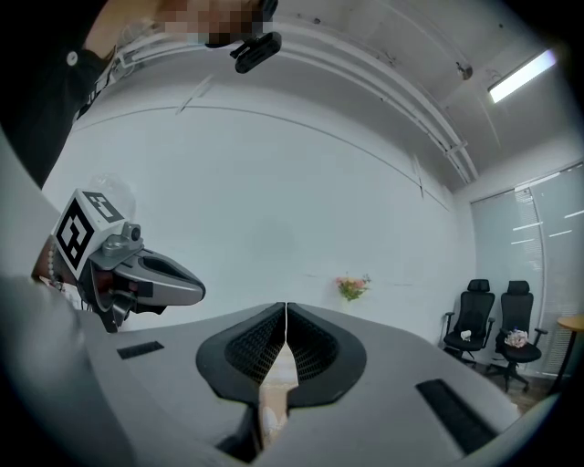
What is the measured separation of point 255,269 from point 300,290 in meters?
0.274

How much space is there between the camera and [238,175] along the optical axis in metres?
0.756

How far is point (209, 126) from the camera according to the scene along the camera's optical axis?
2.520ft

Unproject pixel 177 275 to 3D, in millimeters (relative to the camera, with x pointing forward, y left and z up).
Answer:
(143, 146, -53)

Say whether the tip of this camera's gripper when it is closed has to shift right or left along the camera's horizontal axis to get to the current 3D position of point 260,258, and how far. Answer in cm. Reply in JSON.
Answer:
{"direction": "left", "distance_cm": 15.6}

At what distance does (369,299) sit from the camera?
0.811 meters

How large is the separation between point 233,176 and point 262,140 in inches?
13.92

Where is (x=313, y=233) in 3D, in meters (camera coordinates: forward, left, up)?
(0.800, -0.128, 0.000)

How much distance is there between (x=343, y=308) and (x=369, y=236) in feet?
1.684

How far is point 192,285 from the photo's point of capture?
13.7 centimetres

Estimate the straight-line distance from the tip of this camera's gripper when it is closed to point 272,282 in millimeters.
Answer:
635

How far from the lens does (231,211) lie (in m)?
0.713

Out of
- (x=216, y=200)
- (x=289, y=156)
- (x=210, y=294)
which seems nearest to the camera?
(x=210, y=294)

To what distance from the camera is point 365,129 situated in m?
1.131

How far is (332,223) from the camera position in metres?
0.841

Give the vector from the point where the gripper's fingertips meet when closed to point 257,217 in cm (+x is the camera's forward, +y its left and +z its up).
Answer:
(63.4, 17.9, 14.4)

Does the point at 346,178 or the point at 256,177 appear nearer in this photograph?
the point at 256,177

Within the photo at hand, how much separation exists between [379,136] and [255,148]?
4.393 ft

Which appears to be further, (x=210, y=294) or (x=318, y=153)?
(x=318, y=153)

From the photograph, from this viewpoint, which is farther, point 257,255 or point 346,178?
point 346,178

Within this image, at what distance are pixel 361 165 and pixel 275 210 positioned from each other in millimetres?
835

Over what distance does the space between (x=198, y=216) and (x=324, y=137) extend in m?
1.078

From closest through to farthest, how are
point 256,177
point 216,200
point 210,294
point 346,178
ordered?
point 210,294, point 216,200, point 256,177, point 346,178

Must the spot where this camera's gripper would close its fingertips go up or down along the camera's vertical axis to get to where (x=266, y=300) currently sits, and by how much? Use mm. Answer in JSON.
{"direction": "down", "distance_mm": 297}

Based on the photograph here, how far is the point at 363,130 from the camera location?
1.115m

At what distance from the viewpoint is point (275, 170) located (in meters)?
0.814

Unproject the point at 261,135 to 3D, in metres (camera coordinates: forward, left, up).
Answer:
(0.841, 0.213, 0.699)
